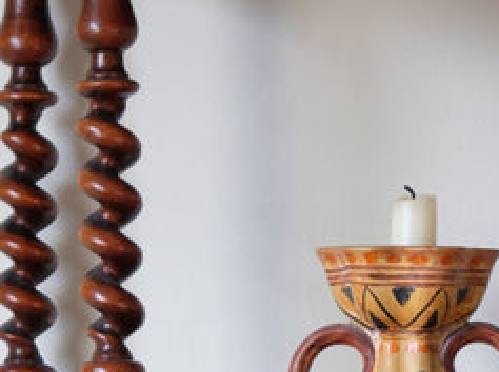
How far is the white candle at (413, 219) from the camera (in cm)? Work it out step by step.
Edges: (408, 185), (408, 247)
True span ≈ 3.2 cm
Apparent span = 247 - 185 = 62 px
Focal length ≈ 3160 px
Distance from the camera = focal length · true span / apparent span = 3160 · 3.2 / 62 = 163.1 cm
